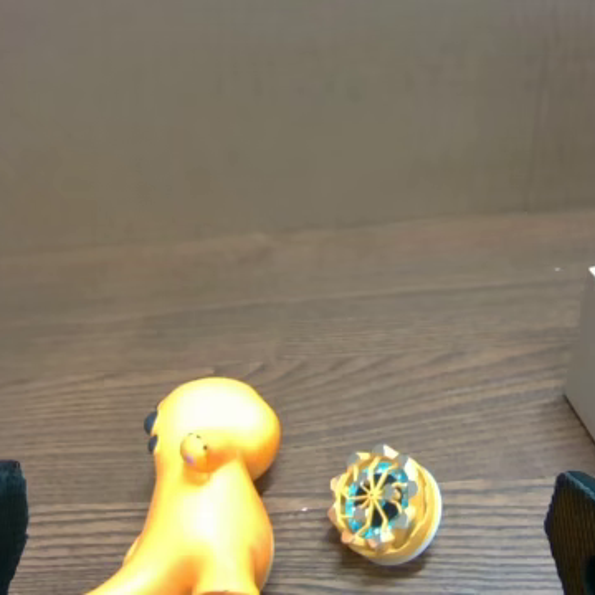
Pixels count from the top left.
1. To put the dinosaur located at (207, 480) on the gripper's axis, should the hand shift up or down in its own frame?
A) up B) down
B
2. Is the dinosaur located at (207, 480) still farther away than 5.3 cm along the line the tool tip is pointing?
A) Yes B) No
A
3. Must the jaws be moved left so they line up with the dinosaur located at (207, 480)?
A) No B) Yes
B
